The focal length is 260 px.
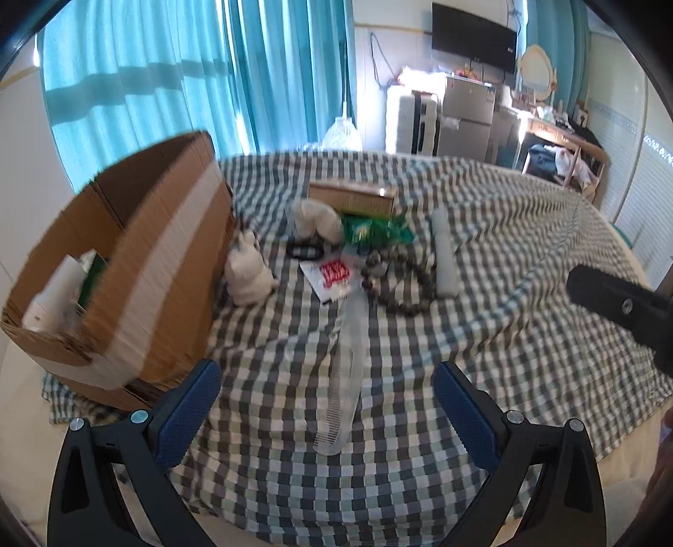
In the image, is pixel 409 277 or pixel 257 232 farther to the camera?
pixel 257 232

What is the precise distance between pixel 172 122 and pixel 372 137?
147.5cm

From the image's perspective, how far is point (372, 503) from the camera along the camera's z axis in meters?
0.138

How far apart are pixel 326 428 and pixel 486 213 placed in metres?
0.345

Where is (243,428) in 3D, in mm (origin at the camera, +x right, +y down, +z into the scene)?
(-68, 115, 183)

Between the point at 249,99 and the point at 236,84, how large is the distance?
18.0 centimetres

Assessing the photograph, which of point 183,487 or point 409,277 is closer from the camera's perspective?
point 183,487

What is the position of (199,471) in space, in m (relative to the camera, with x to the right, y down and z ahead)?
(-0.099, 0.143, 0.146)

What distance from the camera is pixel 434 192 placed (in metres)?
0.345

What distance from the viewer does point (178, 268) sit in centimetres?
18.0

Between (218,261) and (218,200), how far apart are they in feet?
0.234

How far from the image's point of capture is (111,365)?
103 millimetres

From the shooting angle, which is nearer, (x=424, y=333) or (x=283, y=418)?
(x=283, y=418)

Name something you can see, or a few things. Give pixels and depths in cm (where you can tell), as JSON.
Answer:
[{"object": "clear plastic comb", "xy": [343, 381]}, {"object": "checked cloth", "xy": [505, 337], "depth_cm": 22.1}, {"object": "red-and-white sachet", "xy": [330, 276], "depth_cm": 28.4}, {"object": "white figurine", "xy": [248, 276], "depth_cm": 24.7}, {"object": "cardboard box", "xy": [126, 269], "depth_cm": 11.9}]

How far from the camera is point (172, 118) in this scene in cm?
91.1

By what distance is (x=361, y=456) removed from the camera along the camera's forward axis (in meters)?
0.170

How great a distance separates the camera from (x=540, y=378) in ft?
0.612

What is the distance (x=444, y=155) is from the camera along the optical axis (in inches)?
58.07
